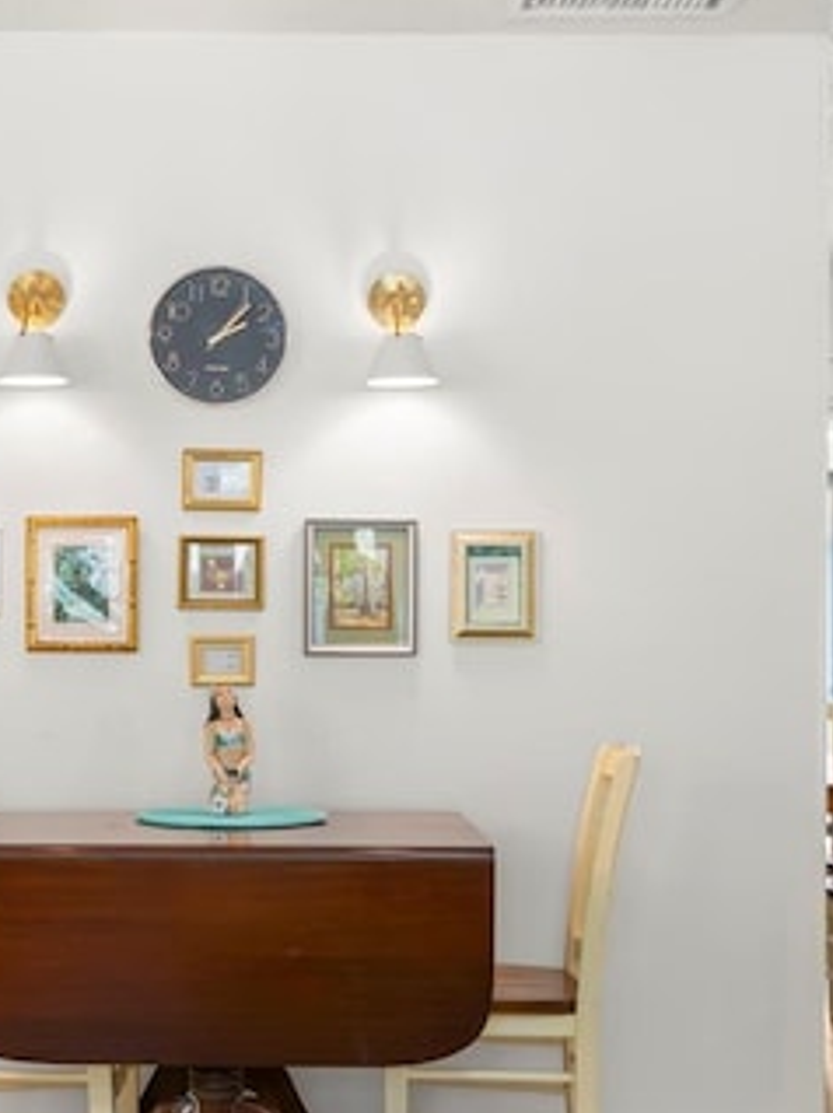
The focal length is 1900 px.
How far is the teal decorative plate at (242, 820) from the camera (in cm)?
342.8
